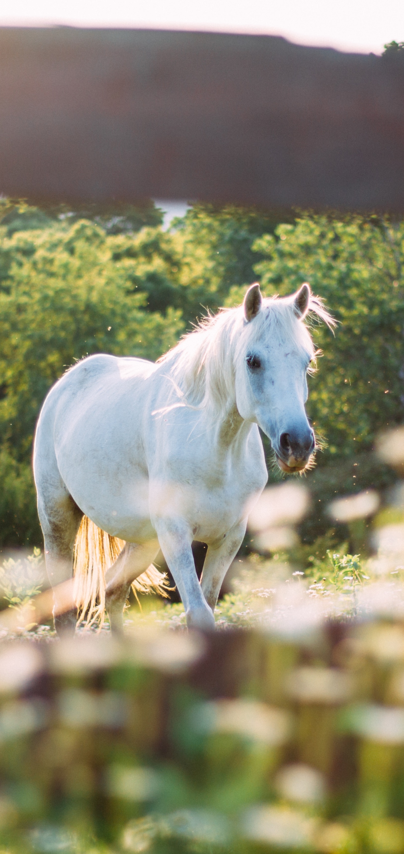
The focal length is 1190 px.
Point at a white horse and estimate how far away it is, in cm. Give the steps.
Location: (171, 452)
Edges: (54, 611), (309, 289)
Size in pixels = √((309 - 54)² + (611 - 289)²) = 411 px
Actual size ≈ 160.0 cm
Depth = focal length × actual size / size in pixels = 1190 × 160.0 / 411 = 463.3 cm
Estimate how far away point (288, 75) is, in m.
2.434
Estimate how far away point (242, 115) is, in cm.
244.3
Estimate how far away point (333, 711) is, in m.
2.315
